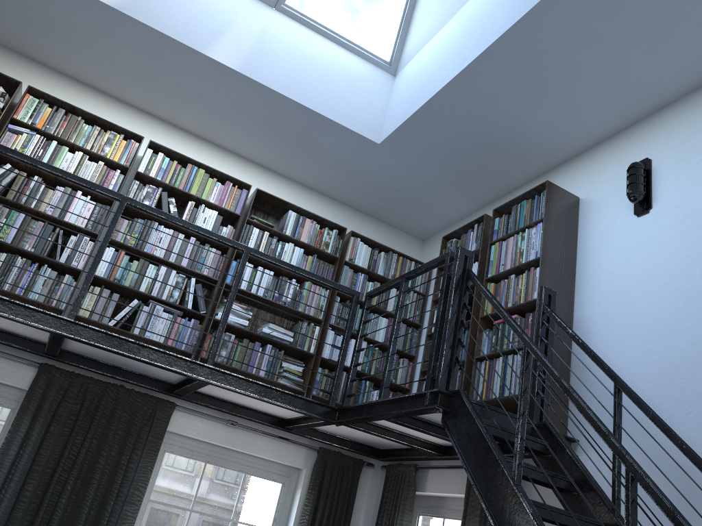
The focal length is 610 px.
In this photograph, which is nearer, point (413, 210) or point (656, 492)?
point (656, 492)

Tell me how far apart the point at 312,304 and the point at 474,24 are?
2.40 m

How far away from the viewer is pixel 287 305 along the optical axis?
15.7 ft

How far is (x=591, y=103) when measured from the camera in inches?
152

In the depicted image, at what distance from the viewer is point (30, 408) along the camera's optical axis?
3.91 metres

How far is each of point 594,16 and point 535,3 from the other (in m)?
0.32

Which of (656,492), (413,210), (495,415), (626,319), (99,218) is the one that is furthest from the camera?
(413,210)

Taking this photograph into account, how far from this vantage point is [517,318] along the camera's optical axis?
12.5 ft

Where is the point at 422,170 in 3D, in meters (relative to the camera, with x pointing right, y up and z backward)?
(0.58, 0.55, -4.91)

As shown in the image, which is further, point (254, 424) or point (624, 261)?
point (254, 424)

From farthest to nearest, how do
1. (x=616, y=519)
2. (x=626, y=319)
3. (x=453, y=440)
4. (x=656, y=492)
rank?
(x=626, y=319) > (x=453, y=440) > (x=616, y=519) > (x=656, y=492)

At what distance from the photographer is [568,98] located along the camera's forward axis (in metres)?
3.87

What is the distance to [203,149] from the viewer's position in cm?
518

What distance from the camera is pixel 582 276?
3816 mm

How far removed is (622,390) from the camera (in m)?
2.84

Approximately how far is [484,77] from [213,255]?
2355mm

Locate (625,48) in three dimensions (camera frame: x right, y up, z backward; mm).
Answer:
(1554, 1075, -3439)

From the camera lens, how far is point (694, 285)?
121 inches

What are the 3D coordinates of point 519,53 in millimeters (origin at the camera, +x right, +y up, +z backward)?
(1011, 1107, -3633)

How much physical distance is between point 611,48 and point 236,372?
3289mm

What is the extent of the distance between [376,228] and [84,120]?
2.65 m

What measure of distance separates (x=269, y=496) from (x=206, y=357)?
1.24 m

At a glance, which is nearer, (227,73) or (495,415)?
(495,415)
